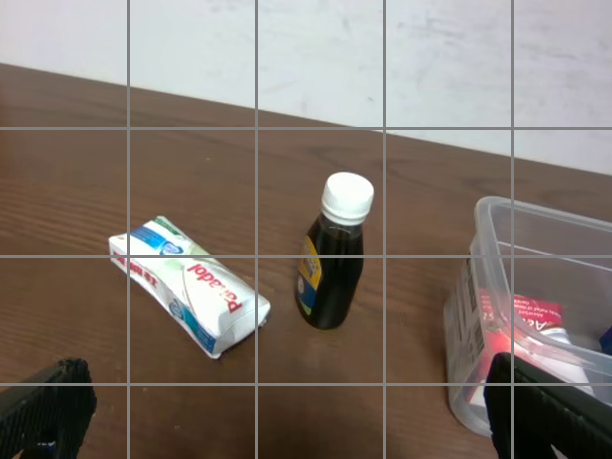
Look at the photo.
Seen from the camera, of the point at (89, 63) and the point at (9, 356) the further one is the point at (89, 63).
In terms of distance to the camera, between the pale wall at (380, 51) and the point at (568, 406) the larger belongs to the pale wall at (380, 51).
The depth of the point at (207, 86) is 58.9 cm.
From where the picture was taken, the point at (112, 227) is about 35.3 cm away.
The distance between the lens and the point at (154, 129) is 50.5 cm.
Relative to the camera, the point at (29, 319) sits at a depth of 26.7 cm.
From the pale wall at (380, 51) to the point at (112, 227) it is 39.4 cm.
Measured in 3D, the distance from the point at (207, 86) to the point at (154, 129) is 12.6 cm.
